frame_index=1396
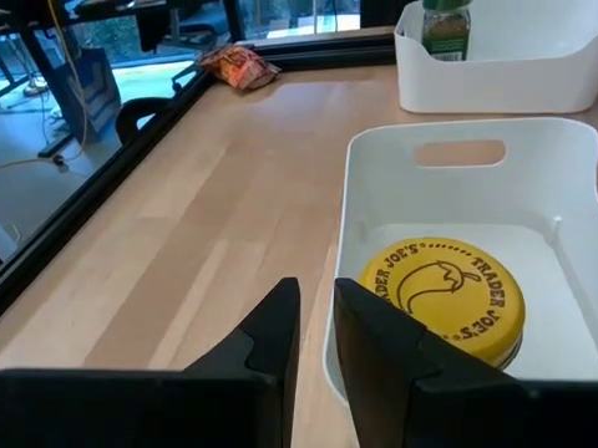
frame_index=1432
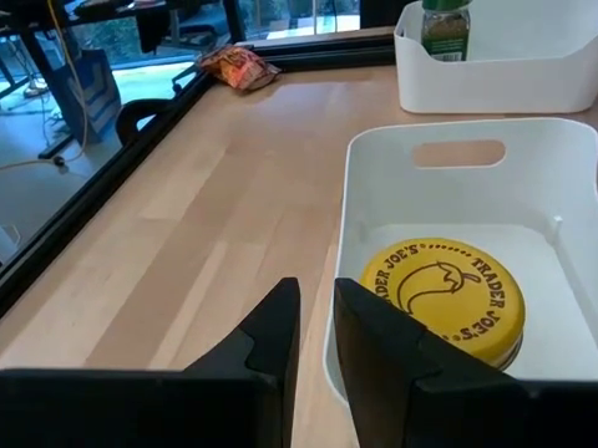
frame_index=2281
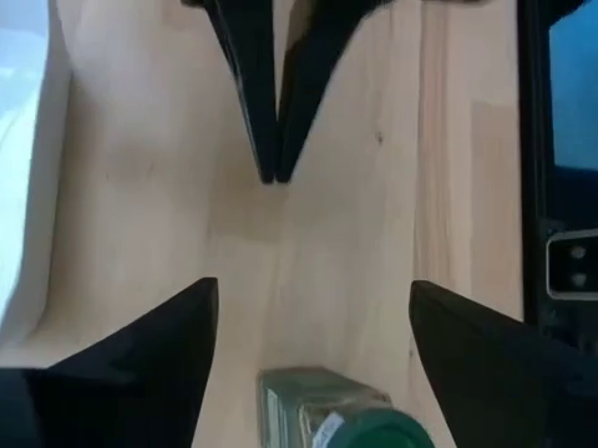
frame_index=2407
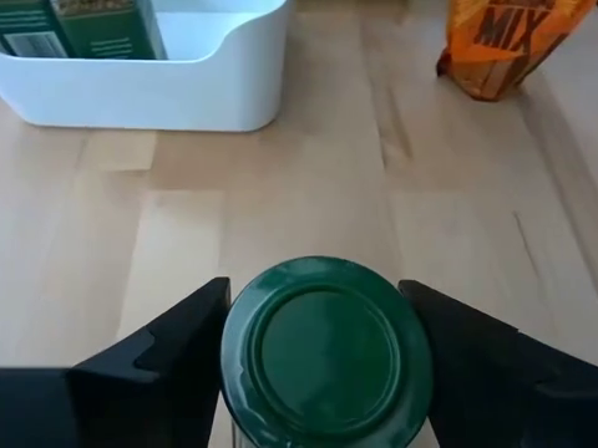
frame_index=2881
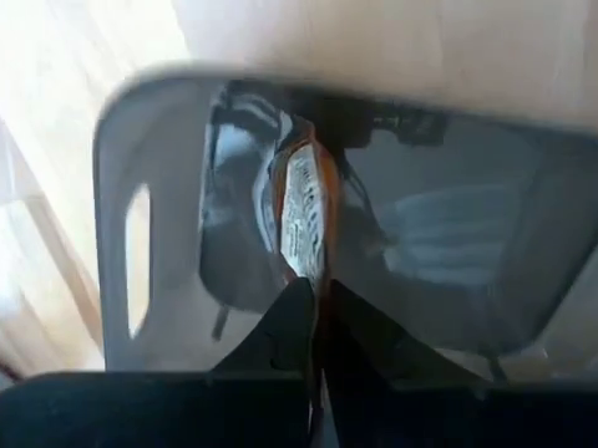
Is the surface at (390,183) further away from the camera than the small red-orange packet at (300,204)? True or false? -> true
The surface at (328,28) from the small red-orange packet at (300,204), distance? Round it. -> approximately 8 cm
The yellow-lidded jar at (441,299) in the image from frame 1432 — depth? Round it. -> approximately 13 cm
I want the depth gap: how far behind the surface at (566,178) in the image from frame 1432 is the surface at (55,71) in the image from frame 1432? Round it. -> approximately 202 cm
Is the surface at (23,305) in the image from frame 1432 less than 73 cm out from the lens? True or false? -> true
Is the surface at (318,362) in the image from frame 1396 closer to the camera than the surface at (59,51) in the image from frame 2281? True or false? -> false
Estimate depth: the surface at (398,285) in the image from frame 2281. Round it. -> approximately 27 cm
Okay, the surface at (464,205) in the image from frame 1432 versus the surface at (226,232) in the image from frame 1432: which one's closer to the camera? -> the surface at (464,205) in the image from frame 1432
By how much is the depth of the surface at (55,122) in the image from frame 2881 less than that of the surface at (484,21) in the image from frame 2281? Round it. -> 17 cm
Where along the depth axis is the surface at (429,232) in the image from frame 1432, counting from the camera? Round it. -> approximately 30 cm
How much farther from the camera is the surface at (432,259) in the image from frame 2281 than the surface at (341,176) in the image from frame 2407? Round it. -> 5 cm
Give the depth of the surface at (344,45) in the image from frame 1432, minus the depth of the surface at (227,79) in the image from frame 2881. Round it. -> 44 cm
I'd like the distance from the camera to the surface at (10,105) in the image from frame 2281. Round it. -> approximately 21 cm
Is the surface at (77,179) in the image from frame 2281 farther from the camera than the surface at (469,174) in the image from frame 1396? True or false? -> false
